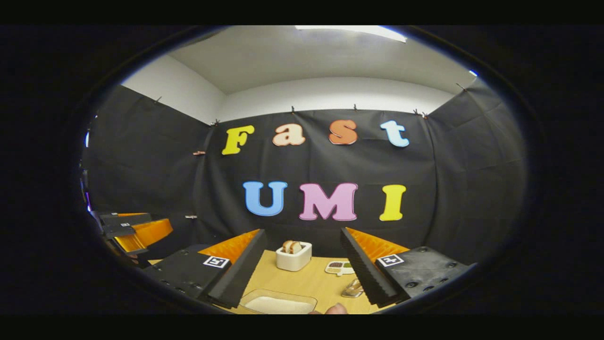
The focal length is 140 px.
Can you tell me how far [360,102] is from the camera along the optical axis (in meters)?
0.927

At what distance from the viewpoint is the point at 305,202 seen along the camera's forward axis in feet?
2.889

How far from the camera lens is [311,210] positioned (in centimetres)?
87.0

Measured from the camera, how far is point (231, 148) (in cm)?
102.7

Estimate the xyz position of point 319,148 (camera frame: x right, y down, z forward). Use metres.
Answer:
(0.108, -0.229, 0.871)

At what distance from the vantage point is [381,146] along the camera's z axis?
0.791 m

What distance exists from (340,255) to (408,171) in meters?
0.783

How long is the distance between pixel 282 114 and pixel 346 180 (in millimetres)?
718

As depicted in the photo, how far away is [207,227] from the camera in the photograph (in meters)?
0.886

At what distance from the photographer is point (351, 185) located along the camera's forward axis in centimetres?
82.0

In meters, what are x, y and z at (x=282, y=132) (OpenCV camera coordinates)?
(-0.137, -0.390, 0.948)

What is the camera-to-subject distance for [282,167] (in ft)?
3.045

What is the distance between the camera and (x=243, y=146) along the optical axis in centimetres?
101.1

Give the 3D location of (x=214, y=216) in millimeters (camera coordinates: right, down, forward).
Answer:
(-693, 320, 935)

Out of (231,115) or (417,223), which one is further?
(231,115)

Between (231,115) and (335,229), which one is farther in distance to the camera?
(231,115)

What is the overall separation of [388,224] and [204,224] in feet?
4.445

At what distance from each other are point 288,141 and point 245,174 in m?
0.406

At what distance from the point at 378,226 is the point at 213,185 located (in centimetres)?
124.6

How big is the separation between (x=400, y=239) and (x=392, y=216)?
233 millimetres
